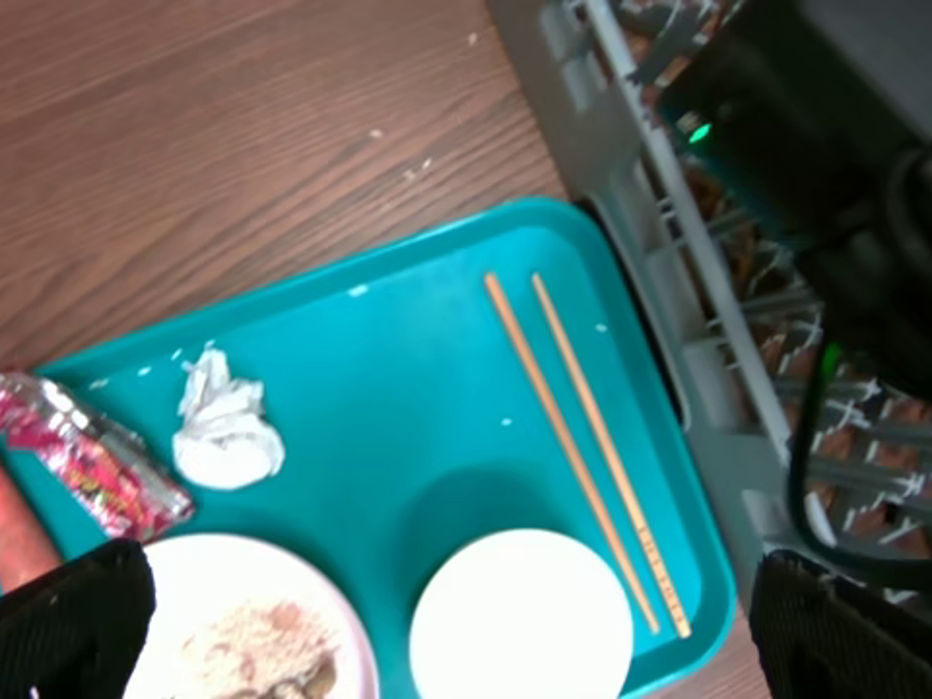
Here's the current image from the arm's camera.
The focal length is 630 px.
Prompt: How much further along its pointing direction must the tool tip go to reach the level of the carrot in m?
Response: 0.177 meters

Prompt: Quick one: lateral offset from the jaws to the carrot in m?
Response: 0.227 meters left

